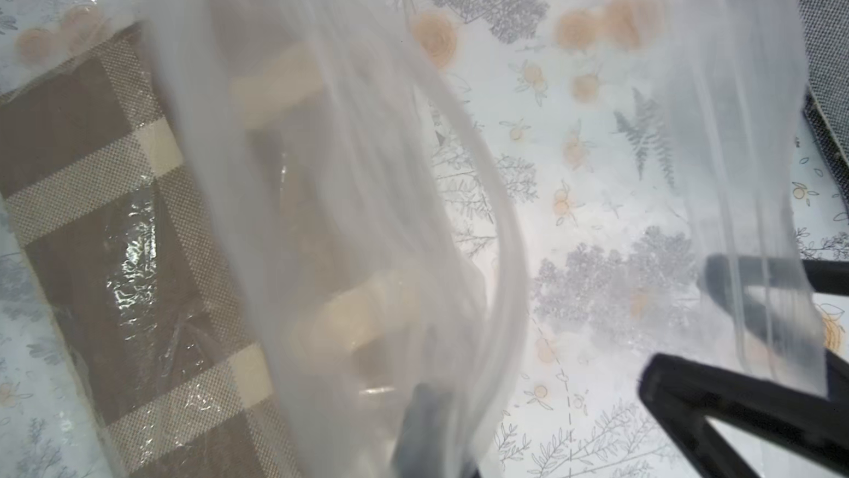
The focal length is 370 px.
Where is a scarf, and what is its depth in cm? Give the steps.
Position in the image: (82, 185)
Endpoints: (57, 319), (222, 257)
Apparent span = √((222 − 57)² + (319 − 257)²) = 176 px
Physical span ≈ 11.7 cm
Depth = focal length × physical span / apparent span = 370 × 11.7 / 176 = 24.6 cm
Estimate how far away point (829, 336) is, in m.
0.25
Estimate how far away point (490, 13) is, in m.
0.27
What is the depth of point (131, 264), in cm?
24.0
